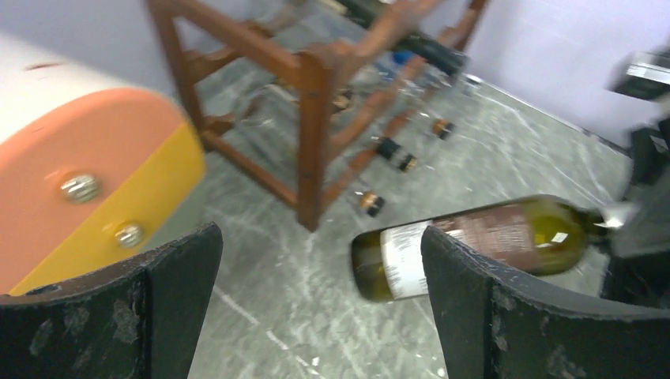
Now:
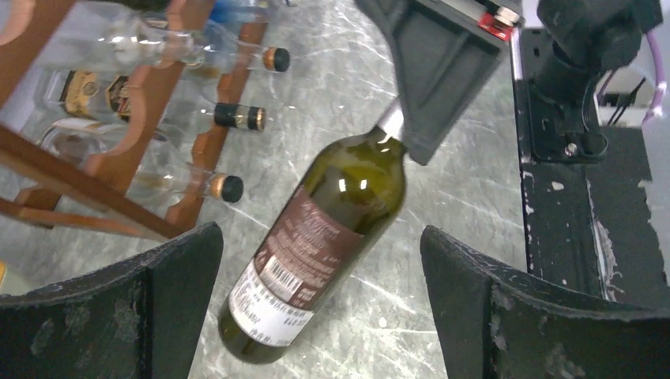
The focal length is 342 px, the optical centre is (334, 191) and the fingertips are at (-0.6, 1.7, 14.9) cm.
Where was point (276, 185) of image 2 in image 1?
[396, 220]
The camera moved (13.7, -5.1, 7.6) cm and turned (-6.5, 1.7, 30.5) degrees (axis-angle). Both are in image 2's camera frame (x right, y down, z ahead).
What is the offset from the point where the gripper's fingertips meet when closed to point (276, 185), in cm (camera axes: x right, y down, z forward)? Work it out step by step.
Match in image 1: (396, 220)
Lens distortion: small
Corrected for the turn = (396, 220) rotated by (6.5, -1.7, -30.5) degrees = (382, 150)
Parallax in x = 382 - 276 = 106 px
Pixels from centre = 382 - 334 = 48 px
Depth = (focal length × move right - pixels from centre × move ahead) / parallax = (342 × 13.7 - 48 × 7.6) / 106 = (4685.4 - 364.8) / 106 = 4320.6 / 106 = 40.8 cm
Right of the camera = (x - centre x) × depth / focal length = (276 - 334) × 40.8 / 342 = -6.9 cm
Down from the camera = (y - centre y) × depth / focal length = (185 - 191) × 40.8 / 342 = -0.7 cm
Offset = (right, down, depth) - fingertips = (-6.9, -0.7, 40.8) - (-0.6, 1.7, 14.9) = (-6.3, -2.4, 25.9) cm
Is that point where the fingertips would close? no
